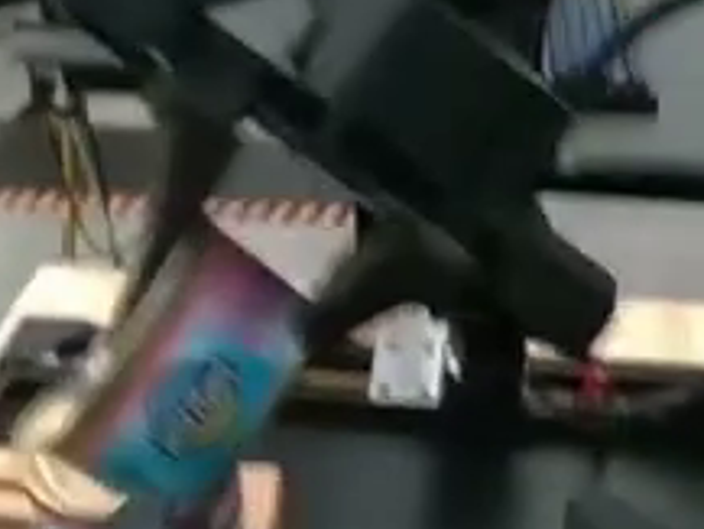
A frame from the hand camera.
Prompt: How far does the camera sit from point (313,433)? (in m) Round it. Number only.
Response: 0.77

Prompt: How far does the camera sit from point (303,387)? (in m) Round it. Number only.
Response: 0.80

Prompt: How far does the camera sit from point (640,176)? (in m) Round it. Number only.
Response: 1.01

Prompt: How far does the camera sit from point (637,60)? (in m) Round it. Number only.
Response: 1.20

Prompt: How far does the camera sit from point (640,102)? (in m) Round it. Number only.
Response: 1.09

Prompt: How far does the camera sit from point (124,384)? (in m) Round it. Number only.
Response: 0.30

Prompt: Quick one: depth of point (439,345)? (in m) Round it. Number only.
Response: 0.81

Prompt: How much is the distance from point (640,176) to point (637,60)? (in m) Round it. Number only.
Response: 0.25

